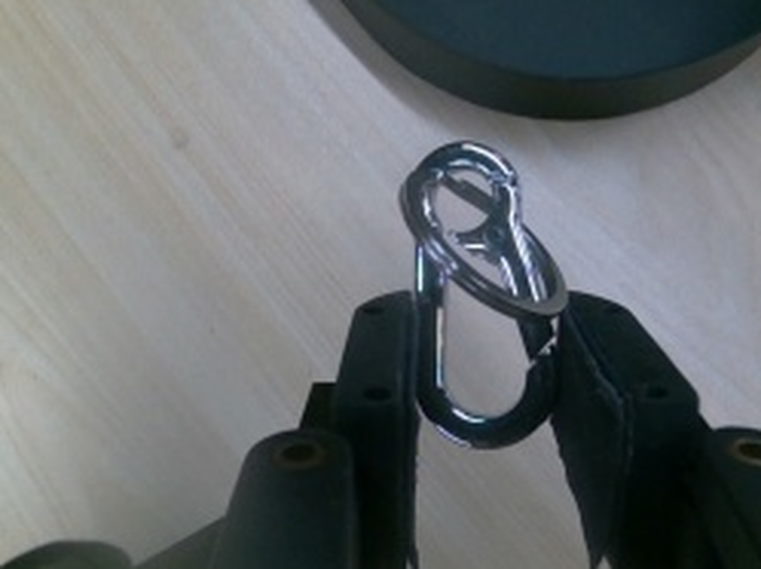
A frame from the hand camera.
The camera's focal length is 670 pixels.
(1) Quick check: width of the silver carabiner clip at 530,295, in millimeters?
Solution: 24
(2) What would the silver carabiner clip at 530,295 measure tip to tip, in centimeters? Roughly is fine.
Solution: 5
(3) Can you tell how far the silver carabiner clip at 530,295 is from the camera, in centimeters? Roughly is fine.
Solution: 10
